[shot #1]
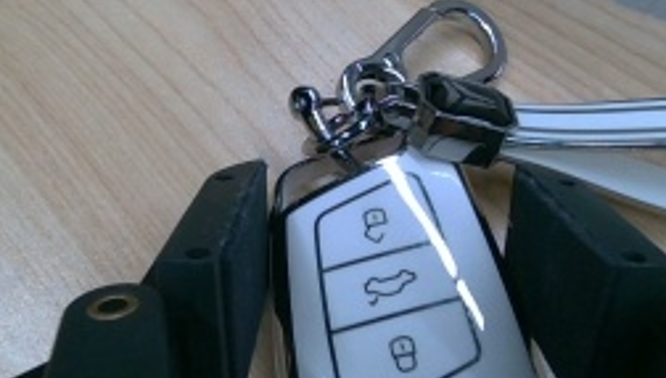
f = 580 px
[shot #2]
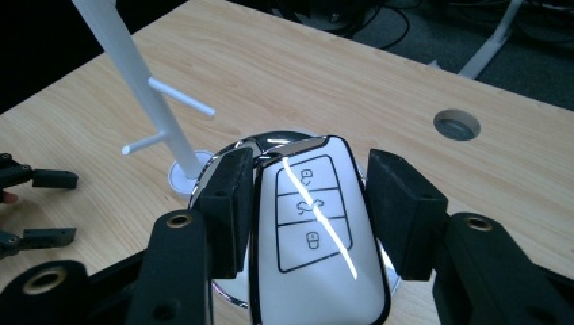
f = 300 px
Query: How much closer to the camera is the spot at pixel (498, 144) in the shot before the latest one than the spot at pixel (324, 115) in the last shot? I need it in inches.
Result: 10.9 in
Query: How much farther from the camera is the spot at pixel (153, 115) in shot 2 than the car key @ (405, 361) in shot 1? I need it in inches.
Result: 6.4 in
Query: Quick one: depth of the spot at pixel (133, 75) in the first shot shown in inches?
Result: about 5.1 in
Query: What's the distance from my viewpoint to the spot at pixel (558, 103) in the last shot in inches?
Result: about 46.7 in
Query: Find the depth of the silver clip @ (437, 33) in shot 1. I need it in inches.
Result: about 5.3 in
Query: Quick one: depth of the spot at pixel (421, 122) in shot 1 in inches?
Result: about 3.6 in
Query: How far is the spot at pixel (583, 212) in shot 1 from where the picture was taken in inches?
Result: about 3.1 in
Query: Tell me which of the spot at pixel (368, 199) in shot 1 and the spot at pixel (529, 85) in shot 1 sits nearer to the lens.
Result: the spot at pixel (368, 199) in shot 1
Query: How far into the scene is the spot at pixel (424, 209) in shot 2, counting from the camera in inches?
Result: about 2.8 in
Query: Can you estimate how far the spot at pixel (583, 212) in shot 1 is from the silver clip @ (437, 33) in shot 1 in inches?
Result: about 2.7 in
